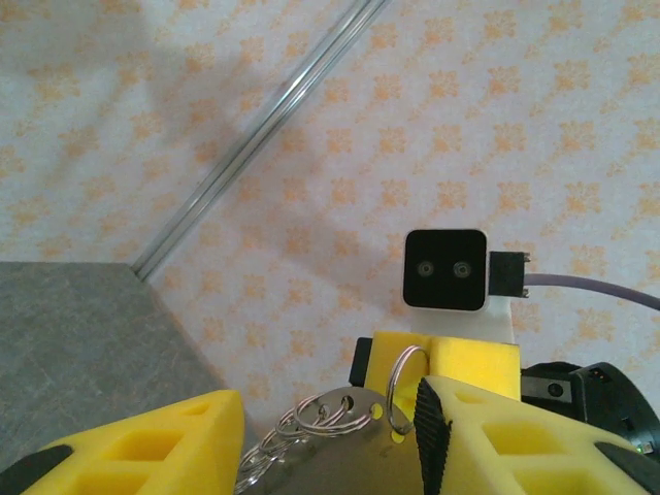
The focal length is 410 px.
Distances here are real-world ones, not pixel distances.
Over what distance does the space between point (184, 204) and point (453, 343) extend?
0.759 m

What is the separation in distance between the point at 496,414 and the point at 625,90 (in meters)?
0.710

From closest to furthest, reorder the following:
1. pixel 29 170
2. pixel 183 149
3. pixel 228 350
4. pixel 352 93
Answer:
pixel 29 170, pixel 183 149, pixel 352 93, pixel 228 350

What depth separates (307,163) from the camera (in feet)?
2.468

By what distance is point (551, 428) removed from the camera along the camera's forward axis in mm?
67

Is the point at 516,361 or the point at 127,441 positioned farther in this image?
the point at 516,361

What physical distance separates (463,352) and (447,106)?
64.0 cm

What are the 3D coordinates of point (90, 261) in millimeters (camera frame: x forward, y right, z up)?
(731, -426, -23)

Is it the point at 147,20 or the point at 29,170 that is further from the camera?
the point at 29,170

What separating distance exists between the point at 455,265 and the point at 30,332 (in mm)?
572

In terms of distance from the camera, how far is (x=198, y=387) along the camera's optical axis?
27.20 inches

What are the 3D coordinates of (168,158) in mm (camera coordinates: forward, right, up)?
(676, -262, 151)

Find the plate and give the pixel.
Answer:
[340, 454]

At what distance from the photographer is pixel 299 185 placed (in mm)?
756

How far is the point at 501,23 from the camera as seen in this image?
0.653 m

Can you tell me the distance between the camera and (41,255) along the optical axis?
2.087 feet

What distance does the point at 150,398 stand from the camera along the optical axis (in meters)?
0.596

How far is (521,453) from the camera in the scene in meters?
0.071
